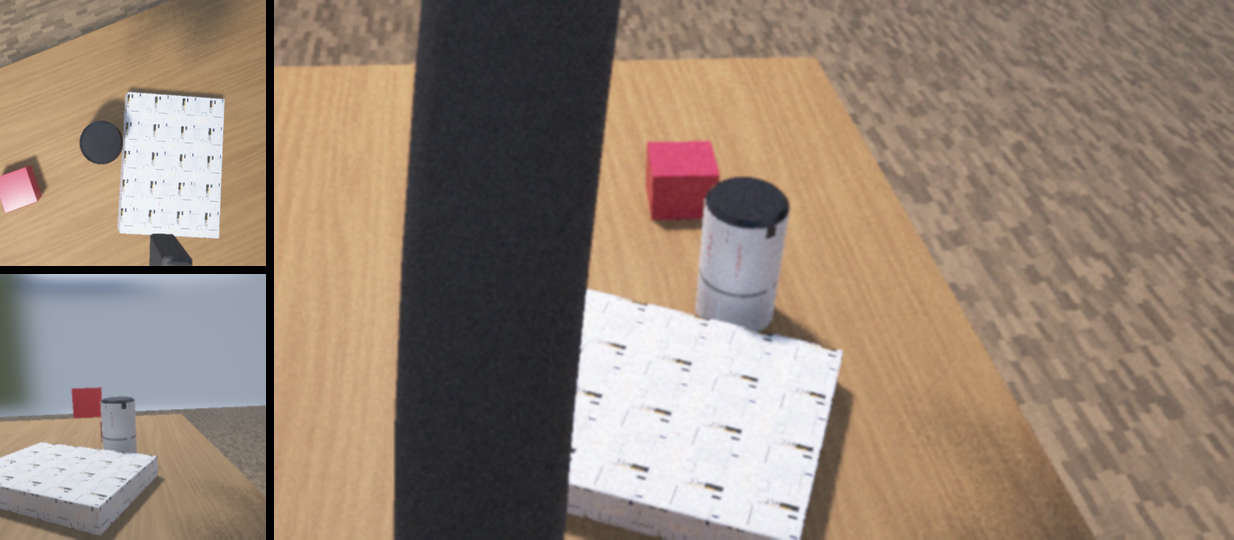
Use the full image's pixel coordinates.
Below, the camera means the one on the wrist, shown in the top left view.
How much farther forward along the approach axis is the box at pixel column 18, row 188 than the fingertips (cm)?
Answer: 36.1 cm
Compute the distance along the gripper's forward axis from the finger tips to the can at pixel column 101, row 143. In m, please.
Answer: 0.302 m
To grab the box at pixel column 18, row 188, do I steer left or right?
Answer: Left
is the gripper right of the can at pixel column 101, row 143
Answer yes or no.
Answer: No
